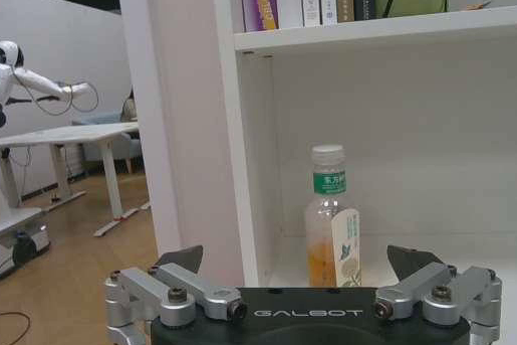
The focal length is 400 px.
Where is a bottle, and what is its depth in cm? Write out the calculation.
Position in the image: (330, 219)
Edge pixels: (305, 217), (357, 215)
Size in the image = √((357 − 305)² + (217 − 215)²) = 52 px
Real size ≈ 6.6 cm
Distance = focal length × real size / size in the image = 400 × 6.6 / 52 = 50.8 cm
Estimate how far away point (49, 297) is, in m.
2.101
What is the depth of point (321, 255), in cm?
50.9
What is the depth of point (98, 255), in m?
2.565
